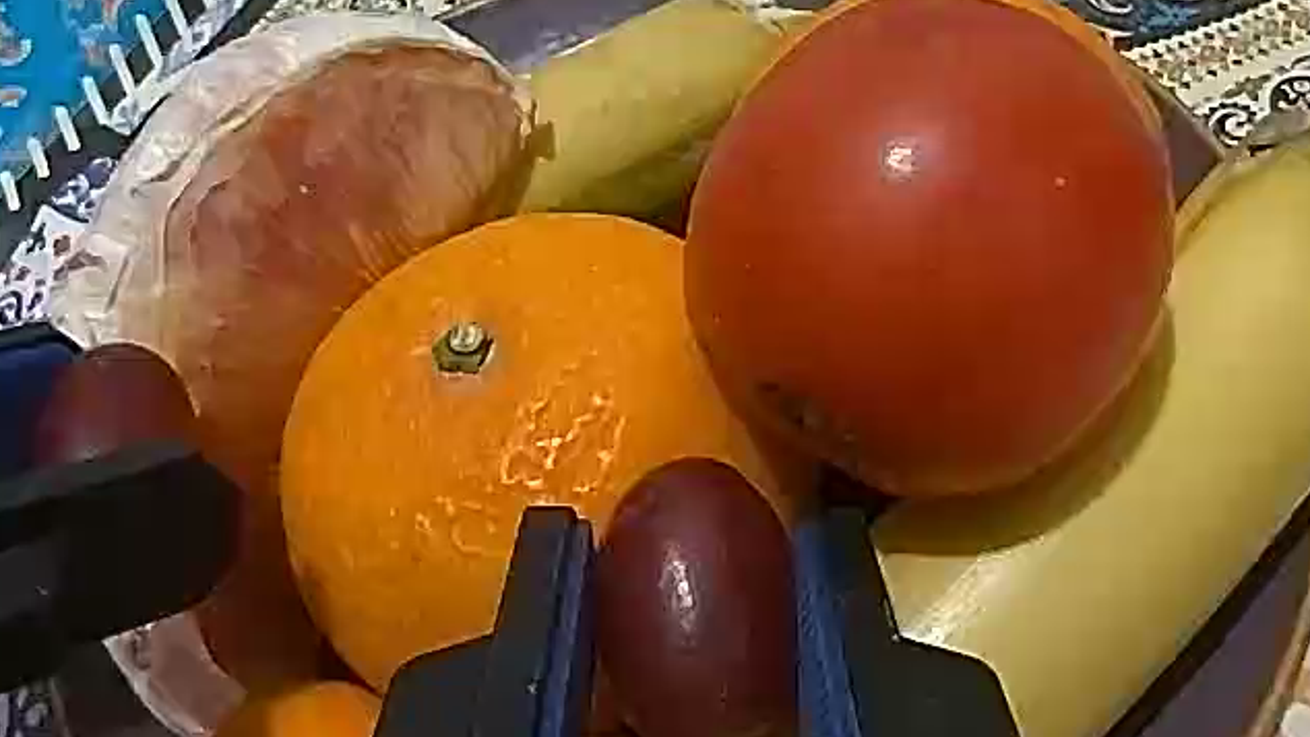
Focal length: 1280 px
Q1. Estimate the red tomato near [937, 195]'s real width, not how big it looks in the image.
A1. 4.5 centimeters

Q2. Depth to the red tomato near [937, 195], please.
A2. 10.8 centimeters

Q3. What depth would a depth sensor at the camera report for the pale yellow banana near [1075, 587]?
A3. 12.5 centimeters

